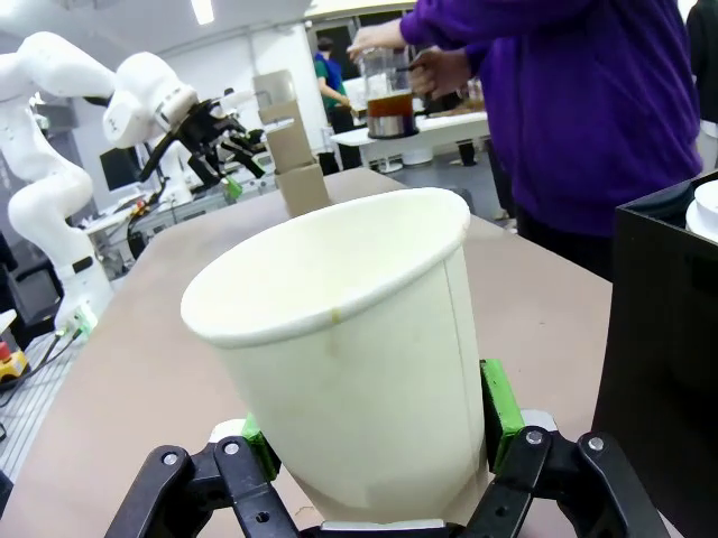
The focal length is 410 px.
By what amount is the spot at pixel 176,39 deeper than the spot at pixel 580,309? Round it. Reply in plain English.

Around 445 cm, I think.

depth of the cup seen at 349,337
Round it. Reply in plain English.

7 cm.

Where along the depth axis is the spot at pixel 684,432, counting from the camera? Round it. Reply in plain English.

13 cm or so.

